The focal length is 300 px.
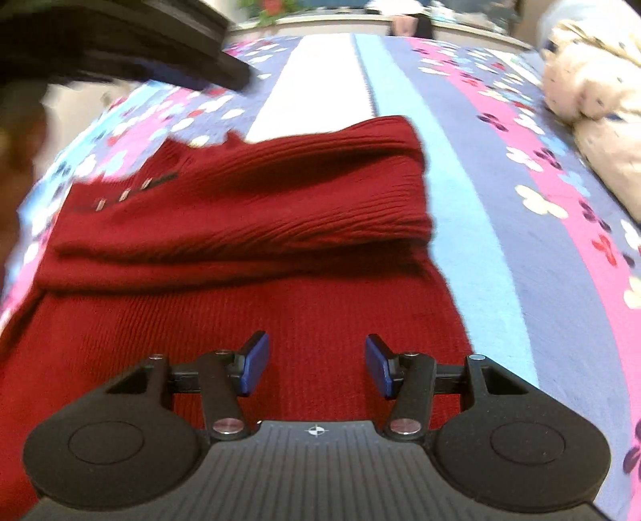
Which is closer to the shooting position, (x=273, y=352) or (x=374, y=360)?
(x=374, y=360)

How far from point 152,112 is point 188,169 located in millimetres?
497

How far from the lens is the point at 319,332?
0.206 metres

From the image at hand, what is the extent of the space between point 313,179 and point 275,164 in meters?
0.035

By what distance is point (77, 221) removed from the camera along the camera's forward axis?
27.6 cm

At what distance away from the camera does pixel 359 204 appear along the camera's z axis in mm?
223

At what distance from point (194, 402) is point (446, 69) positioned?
93.0cm

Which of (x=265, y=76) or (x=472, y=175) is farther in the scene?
(x=265, y=76)

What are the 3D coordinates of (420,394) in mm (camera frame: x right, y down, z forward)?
(27, 32, 70)

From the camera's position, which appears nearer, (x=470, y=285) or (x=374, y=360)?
(x=374, y=360)

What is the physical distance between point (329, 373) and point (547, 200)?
0.361 metres

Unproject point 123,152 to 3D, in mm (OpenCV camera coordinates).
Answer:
(-366, -222, 454)

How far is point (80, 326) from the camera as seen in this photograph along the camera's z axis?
0.706ft

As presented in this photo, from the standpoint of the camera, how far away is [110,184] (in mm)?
327

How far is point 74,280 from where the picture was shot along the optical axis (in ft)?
0.764

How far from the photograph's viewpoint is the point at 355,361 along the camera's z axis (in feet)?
0.625

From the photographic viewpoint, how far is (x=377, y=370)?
10.5 cm
